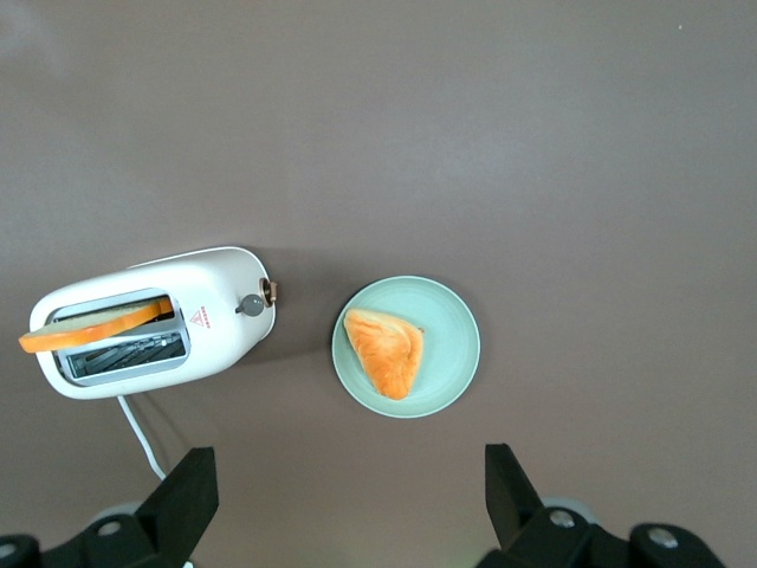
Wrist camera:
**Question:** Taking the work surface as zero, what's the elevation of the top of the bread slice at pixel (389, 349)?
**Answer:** Approx. 4.5 cm.

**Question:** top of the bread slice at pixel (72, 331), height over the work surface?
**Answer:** Approx. 22.3 cm.

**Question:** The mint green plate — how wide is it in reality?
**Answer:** Approx. 19.9 cm.

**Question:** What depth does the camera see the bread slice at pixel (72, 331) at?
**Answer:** Approx. 41.6 cm.

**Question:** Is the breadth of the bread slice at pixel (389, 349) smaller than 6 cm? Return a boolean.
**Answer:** False

